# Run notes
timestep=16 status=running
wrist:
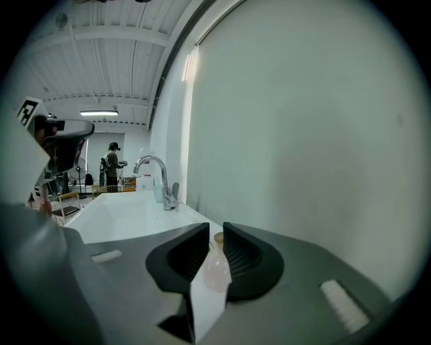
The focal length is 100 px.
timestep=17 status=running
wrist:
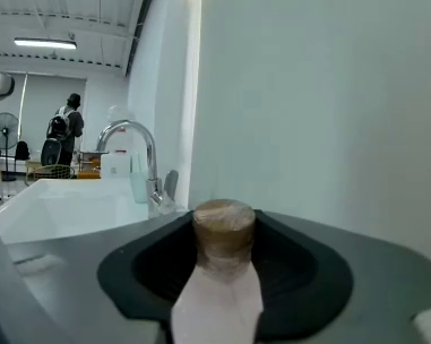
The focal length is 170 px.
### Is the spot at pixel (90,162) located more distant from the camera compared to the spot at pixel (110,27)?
Yes

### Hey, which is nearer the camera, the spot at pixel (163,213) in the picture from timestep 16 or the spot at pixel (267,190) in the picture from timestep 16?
spot at pixel (267,190) in the picture from timestep 16

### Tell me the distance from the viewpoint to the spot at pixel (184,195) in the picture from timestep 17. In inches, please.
33.8

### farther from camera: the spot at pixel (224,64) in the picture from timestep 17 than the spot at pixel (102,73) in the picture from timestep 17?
No

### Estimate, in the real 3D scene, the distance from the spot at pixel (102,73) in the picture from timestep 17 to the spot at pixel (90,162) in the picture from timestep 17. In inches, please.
89.6

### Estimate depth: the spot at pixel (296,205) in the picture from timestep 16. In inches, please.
9.5

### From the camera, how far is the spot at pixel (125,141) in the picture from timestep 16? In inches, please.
127.3

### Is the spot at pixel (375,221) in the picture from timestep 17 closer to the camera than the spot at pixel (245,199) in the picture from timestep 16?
Yes

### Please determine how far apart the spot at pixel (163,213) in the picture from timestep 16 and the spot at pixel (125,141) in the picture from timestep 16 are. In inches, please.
185.3

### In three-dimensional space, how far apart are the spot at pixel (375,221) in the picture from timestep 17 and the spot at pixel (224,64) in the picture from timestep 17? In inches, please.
23.9

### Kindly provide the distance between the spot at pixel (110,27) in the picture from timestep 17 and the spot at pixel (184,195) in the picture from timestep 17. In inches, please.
119.0

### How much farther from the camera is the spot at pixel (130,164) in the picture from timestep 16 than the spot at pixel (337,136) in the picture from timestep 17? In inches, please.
121.7

